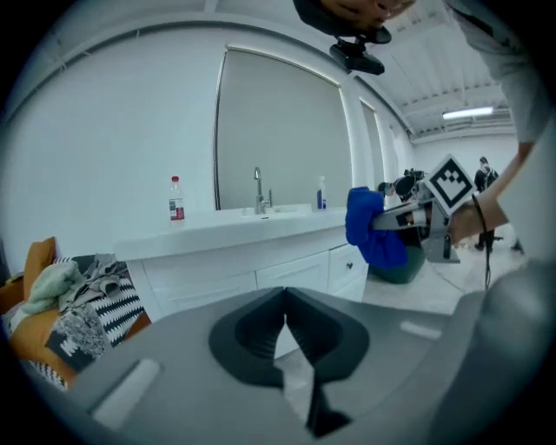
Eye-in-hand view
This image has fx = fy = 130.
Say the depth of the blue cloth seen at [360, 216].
Maybe 20.4 cm.
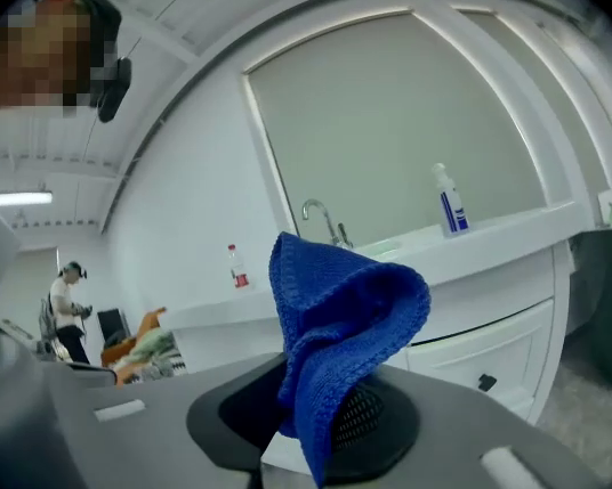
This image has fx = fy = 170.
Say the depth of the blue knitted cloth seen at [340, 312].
Maybe 8.2 cm.
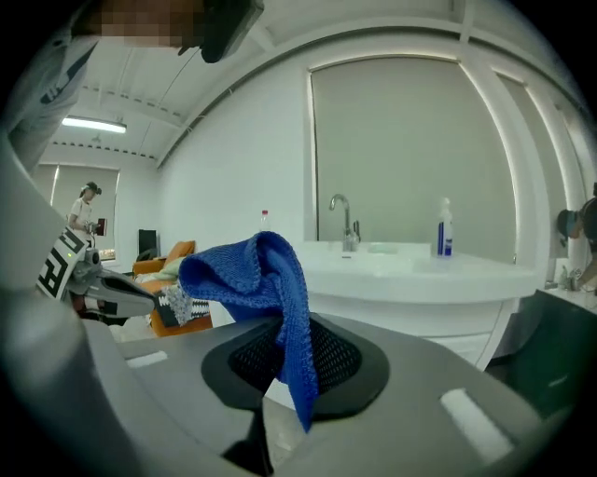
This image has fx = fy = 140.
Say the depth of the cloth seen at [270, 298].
Maybe 8.9 cm.
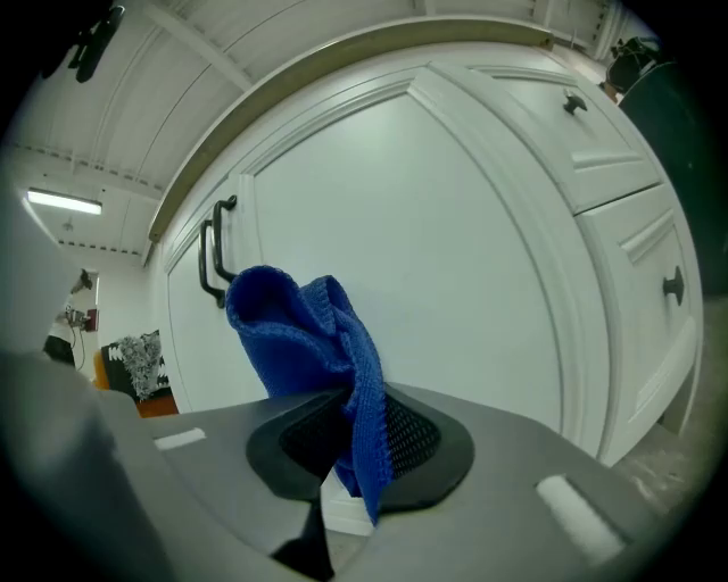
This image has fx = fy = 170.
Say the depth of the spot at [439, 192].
Maybe 9.6 cm.
